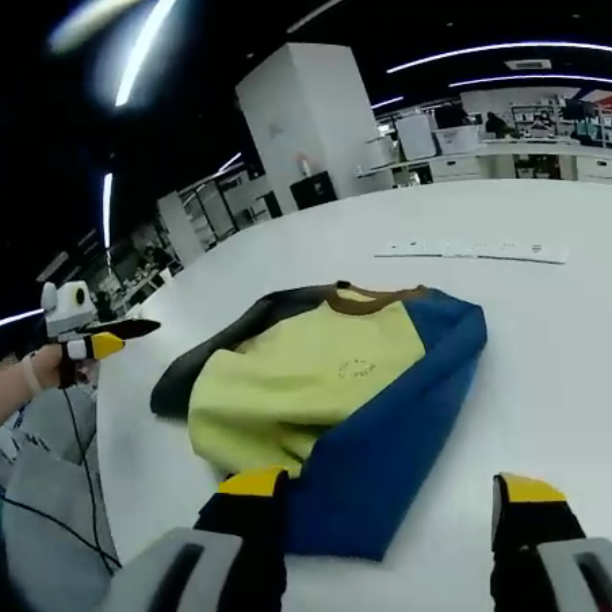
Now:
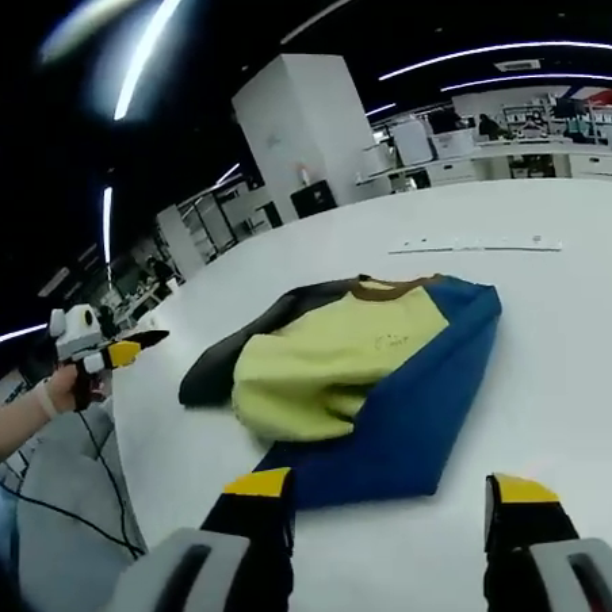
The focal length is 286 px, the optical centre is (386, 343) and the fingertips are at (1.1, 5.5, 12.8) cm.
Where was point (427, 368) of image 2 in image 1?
[394, 408]
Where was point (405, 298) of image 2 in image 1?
[382, 314]
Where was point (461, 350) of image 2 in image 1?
[435, 386]
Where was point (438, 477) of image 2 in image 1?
[393, 535]
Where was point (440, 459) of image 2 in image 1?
[398, 515]
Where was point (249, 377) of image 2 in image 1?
[203, 406]
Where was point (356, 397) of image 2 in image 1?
[311, 437]
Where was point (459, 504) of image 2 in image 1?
[422, 556]
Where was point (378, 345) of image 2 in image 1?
[342, 374]
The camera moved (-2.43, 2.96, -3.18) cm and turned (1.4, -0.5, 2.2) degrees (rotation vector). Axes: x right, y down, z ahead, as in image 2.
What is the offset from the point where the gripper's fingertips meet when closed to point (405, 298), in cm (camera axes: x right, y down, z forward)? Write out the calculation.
Same point in image 1: (382, 314)
Lens distortion: small
Without the rotation = (382, 314) rotated by (-1.4, 0.5, -2.2) degrees = (384, 321)
Disparity in y = 321 − 298 = 23 px
Pixels from centre = 321 − 343 = -22 px
Depth = (focal length × move down − pixels from centre × move ahead) ÷ disparity = (286 × 2.96 − (-22) × (-3.18)) ÷ 23 = (846.56 − 69.96) ÷ 23 = 776.6 ÷ 23 = 33.8 cm
Right of the camera = (x − centre x) × depth ÷ focal length = (405 − 386) × 33.8 ÷ 286 = 2.2 cm
Down from the camera = (y − centre y) × depth ÷ focal length = (298 − 343) × 33.8 ÷ 286 = -5.3 cm
From the fingertips = (right, down, depth) − fingertips = (2.2, -5.3, 33.8) − (1.1, 5.5, 12.8) = (1.1, -10.8, 21.0) cm
Between the fingers? no
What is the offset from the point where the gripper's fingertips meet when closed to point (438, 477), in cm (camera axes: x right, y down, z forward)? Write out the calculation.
Same point in image 1: (393, 535)
Lens distortion: too large to triangulate
Estimated depth ≈ 15.2 cm
Right of the camera ≈ 3.0 cm
Down from the camera ≈ 7.8 cm
From the fingertips = (right, down, depth) − fingertips = (3.0, 7.8, 15.2) − (1.1, 5.5, 12.8) = (1.9, 2.3, 2.4) cm
Between the fingers? no
